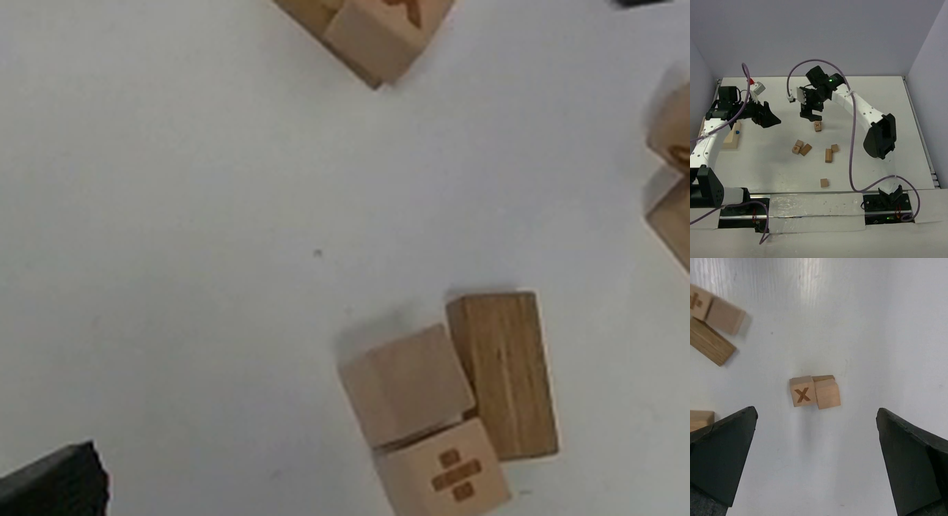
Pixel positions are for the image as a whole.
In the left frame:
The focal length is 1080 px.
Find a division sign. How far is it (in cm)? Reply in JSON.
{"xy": [449, 478], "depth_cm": 34.8}
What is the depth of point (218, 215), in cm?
36.3
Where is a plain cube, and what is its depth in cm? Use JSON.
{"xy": [405, 388], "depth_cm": 35.0}
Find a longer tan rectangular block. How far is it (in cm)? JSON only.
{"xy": [504, 372], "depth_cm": 38.0}
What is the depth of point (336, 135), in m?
0.386
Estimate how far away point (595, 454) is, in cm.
40.5
